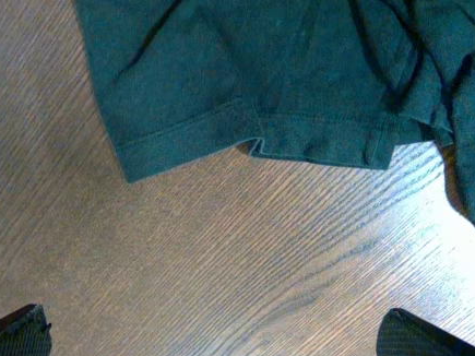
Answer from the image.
Compute the up-down displacement of the dark teal garment @ (x=327, y=81) from the gripper's pointing axis in the end effector's frame. Answer: You need 4.7 cm up.
Which direction and how far sideways to align the fingertips with the dark teal garment @ (x=327, y=81)? Answer: Best guess: 6.2 cm to the right.
Find the depth of the dark teal garment @ (x=327, y=81). Answer: Roughly 19.6 cm.
